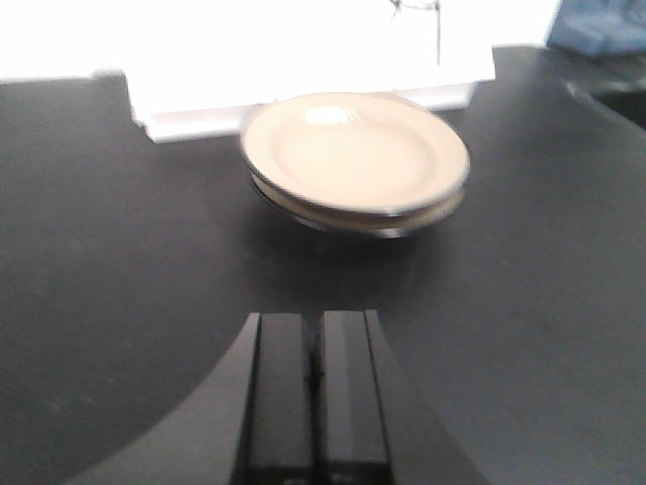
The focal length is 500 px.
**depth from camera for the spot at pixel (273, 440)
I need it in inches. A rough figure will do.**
Looks like 3 in.

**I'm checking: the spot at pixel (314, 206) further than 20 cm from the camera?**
Yep.

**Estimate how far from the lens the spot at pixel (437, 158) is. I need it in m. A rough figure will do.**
The depth is 0.50 m.

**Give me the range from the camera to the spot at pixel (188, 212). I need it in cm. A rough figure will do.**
Close to 50 cm.

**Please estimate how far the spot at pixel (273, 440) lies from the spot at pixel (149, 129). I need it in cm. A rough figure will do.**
Close to 55 cm.

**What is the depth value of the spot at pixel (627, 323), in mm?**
The camera is 425 mm from the spot at pixel (627, 323).

